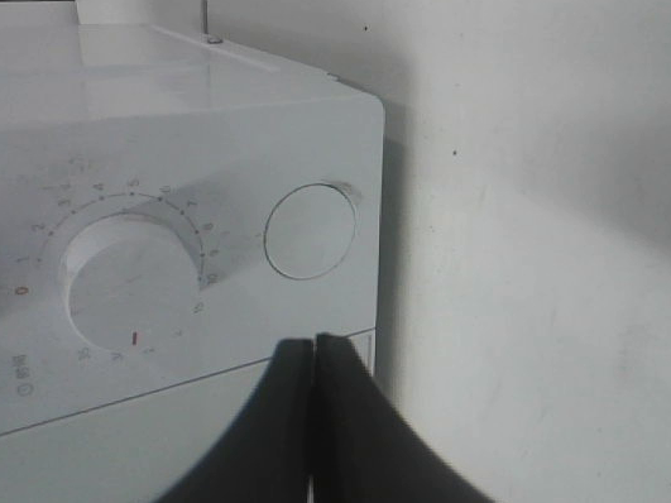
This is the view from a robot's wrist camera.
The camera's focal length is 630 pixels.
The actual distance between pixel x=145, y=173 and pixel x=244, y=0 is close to 22 cm.
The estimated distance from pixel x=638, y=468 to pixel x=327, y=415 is 12 cm.
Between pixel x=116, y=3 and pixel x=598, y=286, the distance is 65 cm.
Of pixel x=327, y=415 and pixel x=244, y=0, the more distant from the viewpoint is pixel x=244, y=0.
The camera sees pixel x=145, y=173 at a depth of 18 cm.
